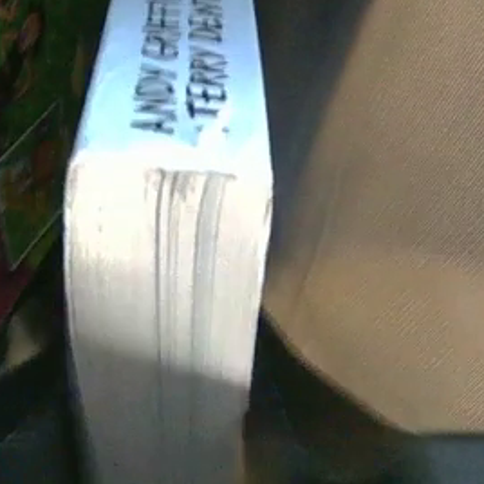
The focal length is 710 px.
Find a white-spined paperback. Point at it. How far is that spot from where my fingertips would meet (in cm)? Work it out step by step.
Where the fingertips would meet: at (174, 311), depth ≈ 14.9 cm
White-spined paperback: at (167, 233), depth ≈ 8.2 cm
Forward = object depth - fingertip depth = 8.2 - 14.9 = -6.7 cm
Right of the fingertips ≈ 0.2 cm
Down from the fingertips ≈ -1.7 cm
Straight-line distance = √(forward² + right² + down²) = √((-6.7)² + 0.2² + (-1.7)²) = 6.9 cm
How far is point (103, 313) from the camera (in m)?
0.088
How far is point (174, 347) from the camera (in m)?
0.090
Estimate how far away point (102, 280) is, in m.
0.086
